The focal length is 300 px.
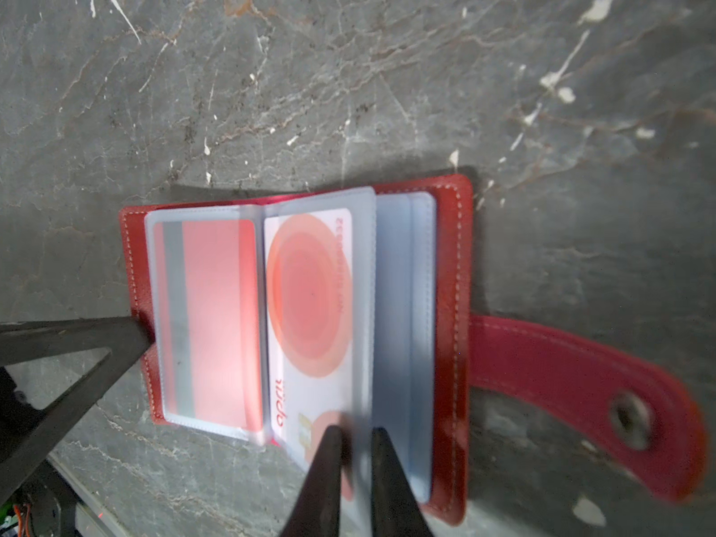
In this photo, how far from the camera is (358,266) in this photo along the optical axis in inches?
3.41

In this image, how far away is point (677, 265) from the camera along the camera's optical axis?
0.076m

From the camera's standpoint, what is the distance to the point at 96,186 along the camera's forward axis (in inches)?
7.76

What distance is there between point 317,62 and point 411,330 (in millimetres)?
102

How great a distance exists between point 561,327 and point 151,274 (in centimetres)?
16.4

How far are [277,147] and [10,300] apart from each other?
33.6cm

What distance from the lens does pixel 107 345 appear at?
0.452ft

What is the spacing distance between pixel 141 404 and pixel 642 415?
24.2 centimetres

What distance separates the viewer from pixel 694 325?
0.075 metres

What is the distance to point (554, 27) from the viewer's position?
0.276ft

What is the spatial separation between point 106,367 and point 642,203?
0.208 meters

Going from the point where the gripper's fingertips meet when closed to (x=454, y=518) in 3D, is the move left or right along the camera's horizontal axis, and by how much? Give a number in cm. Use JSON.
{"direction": "right", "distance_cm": 3.3}

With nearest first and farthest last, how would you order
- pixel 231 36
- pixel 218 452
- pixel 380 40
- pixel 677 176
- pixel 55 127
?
1. pixel 677 176
2. pixel 380 40
3. pixel 231 36
4. pixel 218 452
5. pixel 55 127

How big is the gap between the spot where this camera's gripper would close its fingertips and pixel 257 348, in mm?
53

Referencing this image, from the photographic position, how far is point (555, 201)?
8.6 centimetres

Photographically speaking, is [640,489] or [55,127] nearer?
[640,489]

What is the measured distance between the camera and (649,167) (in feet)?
0.253

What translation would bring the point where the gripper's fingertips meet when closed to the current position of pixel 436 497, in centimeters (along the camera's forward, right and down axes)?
(0.6, 2.8, 2.1)

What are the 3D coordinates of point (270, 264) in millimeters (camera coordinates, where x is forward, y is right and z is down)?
(115, -34, -1)

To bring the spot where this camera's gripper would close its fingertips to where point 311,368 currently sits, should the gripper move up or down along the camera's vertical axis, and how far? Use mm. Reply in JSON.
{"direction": "up", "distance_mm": 19}

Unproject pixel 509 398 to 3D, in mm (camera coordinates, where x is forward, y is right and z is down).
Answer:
(95, 48, 38)

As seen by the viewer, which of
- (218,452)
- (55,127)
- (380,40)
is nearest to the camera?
(380,40)

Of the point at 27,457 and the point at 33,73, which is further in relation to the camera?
the point at 33,73

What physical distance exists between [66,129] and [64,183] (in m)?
0.035

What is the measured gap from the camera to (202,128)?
0.149 m

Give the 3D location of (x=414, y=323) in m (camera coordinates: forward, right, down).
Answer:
(0.095, 0.018, 0.016)

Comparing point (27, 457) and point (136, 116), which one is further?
point (136, 116)
